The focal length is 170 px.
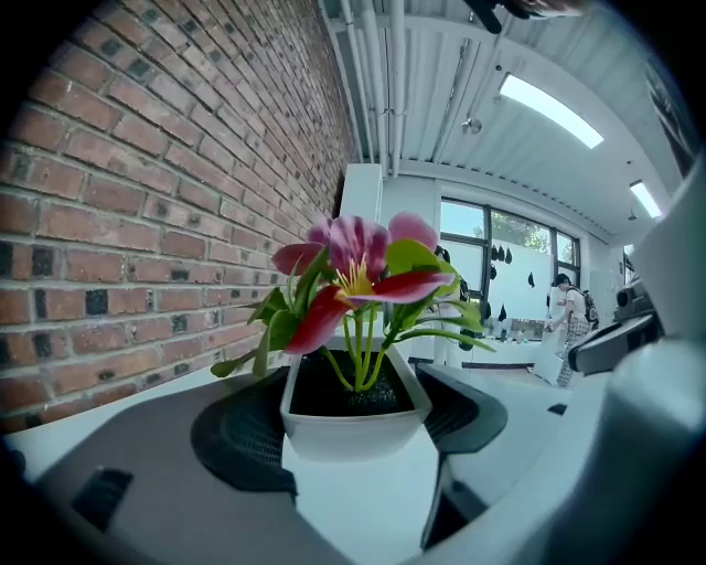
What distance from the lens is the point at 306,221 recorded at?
31.89 inches

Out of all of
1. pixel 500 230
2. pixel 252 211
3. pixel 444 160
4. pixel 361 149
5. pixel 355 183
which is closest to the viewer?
pixel 252 211

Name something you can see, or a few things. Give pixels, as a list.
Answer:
- white pot [351,429]
- flowers [359,272]

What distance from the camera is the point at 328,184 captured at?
1.011m

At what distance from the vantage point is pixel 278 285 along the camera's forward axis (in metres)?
0.657

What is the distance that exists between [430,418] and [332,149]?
4.430 feet

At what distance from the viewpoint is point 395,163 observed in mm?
1797

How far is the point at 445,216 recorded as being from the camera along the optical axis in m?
2.395

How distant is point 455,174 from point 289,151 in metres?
2.577

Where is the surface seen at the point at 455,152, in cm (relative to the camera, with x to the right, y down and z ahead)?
(141.4, -181.9, 174.2)

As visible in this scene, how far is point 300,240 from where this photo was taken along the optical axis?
788 millimetres

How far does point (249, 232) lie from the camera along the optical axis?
461 mm

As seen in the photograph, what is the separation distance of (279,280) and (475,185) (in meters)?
3.019

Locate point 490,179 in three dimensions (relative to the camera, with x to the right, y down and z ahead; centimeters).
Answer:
(218.2, -166.3, 194.0)

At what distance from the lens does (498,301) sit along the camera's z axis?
220.3 centimetres

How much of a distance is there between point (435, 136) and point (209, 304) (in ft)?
8.751

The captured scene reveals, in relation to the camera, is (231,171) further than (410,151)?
No

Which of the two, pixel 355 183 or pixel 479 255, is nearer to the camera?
pixel 355 183
